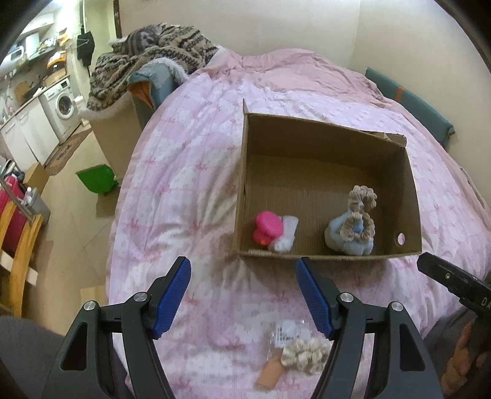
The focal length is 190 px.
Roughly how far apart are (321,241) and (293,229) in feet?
0.17

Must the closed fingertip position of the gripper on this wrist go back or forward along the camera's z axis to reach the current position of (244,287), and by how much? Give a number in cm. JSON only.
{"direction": "forward", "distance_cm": 11.5}

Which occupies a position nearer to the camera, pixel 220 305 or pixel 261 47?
pixel 220 305

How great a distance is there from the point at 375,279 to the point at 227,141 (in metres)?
0.43

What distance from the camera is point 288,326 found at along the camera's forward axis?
7.84 inches

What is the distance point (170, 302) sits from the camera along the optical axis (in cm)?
8.0

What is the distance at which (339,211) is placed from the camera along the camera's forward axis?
30.2 cm

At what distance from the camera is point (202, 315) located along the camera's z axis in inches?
8.54

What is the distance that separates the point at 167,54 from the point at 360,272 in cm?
80.0

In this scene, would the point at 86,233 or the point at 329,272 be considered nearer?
the point at 329,272

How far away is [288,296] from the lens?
24.1cm

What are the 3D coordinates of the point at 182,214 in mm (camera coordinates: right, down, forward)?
(-105, 10, 314)

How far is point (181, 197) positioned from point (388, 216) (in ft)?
1.28

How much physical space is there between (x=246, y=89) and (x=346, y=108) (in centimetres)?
45.7

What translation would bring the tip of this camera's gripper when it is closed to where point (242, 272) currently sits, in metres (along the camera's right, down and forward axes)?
(0.000, 0.057, 0.130)

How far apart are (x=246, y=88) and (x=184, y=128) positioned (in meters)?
0.44

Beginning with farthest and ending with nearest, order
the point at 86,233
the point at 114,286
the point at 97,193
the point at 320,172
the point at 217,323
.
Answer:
the point at 97,193 > the point at 86,233 > the point at 320,172 > the point at 114,286 > the point at 217,323

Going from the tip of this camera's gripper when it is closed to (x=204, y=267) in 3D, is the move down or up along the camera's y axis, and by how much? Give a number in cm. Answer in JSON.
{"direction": "down", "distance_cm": 4.8}

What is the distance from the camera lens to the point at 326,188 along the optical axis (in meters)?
0.32

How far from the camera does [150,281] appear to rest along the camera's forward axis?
0.787 ft

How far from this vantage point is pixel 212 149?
1.342 feet

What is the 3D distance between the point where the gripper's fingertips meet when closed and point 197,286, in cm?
14.2

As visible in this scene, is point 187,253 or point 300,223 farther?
point 300,223

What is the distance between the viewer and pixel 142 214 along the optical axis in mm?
305

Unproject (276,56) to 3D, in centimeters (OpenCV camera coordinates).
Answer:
(24.7, -114.0, 106.5)

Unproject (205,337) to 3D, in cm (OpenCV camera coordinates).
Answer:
(-4.9, 16.8, 20.1)

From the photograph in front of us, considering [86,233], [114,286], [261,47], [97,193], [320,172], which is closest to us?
[114,286]
